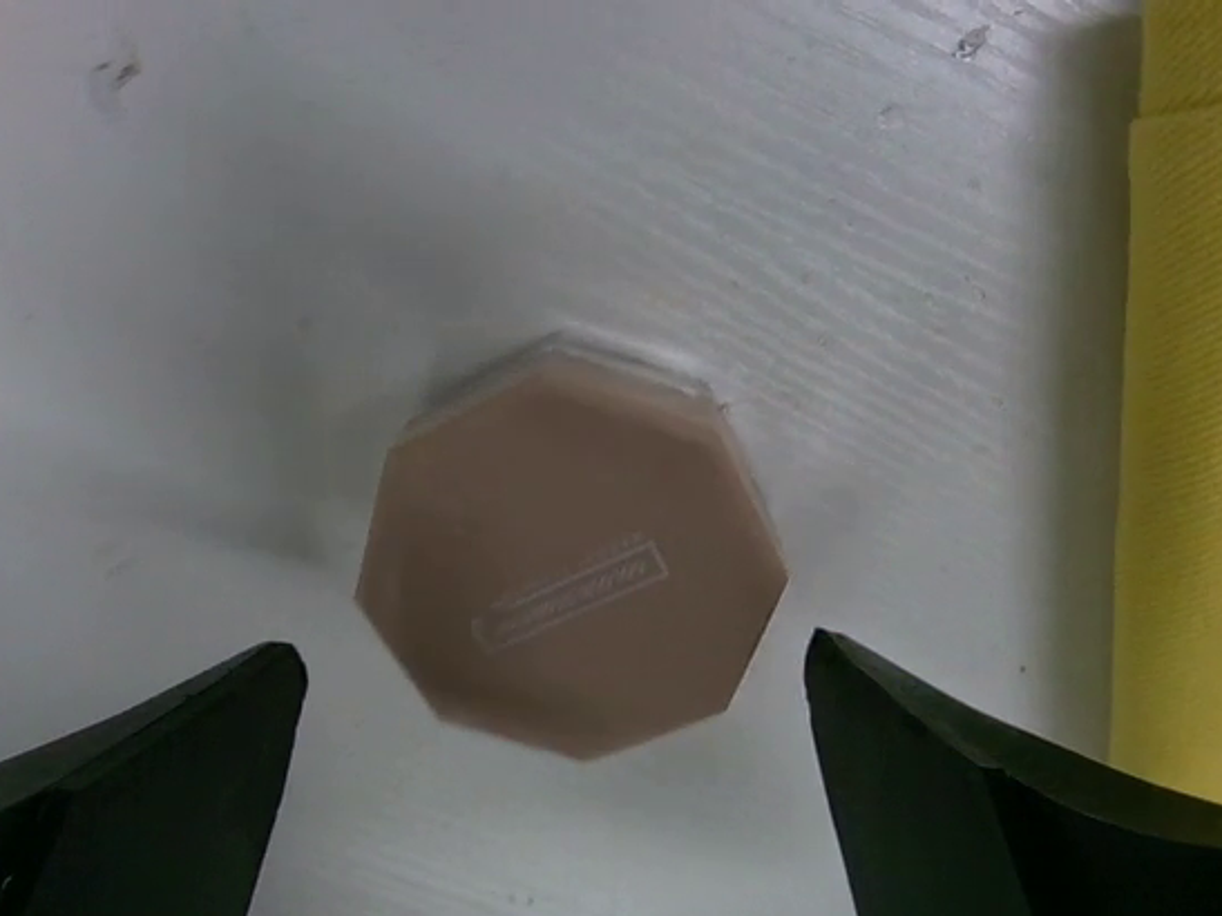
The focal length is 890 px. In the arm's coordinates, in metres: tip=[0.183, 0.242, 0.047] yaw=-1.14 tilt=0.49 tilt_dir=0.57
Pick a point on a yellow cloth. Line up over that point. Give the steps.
Yellow cloth: at (1200, 727)
Where the gripper would land: (552, 656)
Offset right in the picture ≈ 0.110 m
Offset up in the picture ≈ -0.011 m
Picture right, in the arm's axes = (cos(yaw), sin(yaw)) = (cos(-1.14), sin(-1.14)) = (0.418, -0.909)
Picture up, in the arm's axes = (-sin(yaw), cos(yaw)) = (0.909, 0.418)
Move = offset right × picture right + offset up × picture up = 0.110 × (0.418, -0.909) + (-0.011) × (0.909, 0.418) = (0.036, -0.105) m
Target = tip + move = (0.183, 0.242) + (0.036, -0.105) = (0.219, 0.137) m
Distance to move = √(0.036² + (-0.105)²) = 0.111 m
Lined up already (within 0.02 m)? 0.111 ≥ 0.02, so no
